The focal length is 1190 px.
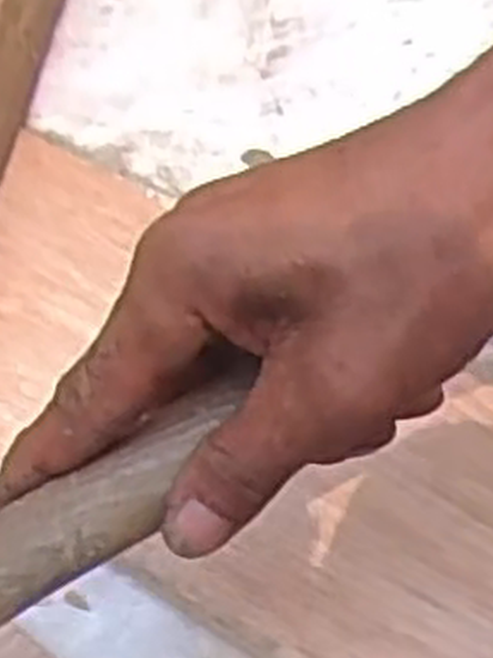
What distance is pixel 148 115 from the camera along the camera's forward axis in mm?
574

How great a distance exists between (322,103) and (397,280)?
1.023ft

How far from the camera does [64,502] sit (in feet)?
1.042

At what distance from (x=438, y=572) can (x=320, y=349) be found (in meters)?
0.192

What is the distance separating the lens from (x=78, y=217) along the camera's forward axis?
0.527 metres

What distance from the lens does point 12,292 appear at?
50.3 centimetres

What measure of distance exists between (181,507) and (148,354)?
0.043 metres

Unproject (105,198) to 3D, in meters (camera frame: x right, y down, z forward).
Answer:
(-0.063, -0.057, 0.538)

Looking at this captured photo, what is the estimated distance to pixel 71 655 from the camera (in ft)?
1.405

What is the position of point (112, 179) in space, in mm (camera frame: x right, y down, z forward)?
(-61, -66, 547)

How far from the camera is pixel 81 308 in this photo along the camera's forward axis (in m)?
0.501

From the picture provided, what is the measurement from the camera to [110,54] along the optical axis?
0.597 metres

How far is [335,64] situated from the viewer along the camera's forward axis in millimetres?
592

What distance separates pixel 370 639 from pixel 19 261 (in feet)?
0.714

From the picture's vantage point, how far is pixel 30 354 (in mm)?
482

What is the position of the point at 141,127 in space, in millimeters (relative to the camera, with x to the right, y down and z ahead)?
(-49, -92, 572)
